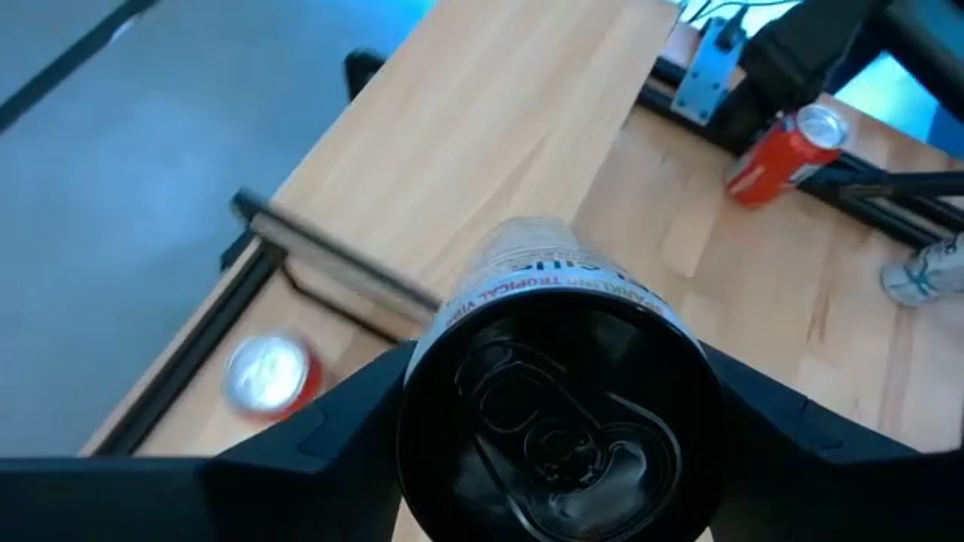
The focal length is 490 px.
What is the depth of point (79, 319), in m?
1.216
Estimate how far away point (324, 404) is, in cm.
7.5
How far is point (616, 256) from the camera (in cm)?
53.3
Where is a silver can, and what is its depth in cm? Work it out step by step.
Position in the image: (925, 279)
Opposite edges: (919, 252), (938, 297)
Span in pixels = sqrt((938 - 919)^2 + (297 - 252)^2) = 49 px
True span: about 5.4 cm
Depth = focal length * true span / span in pixels = 490 * 5.4 / 49 = 54.0 cm
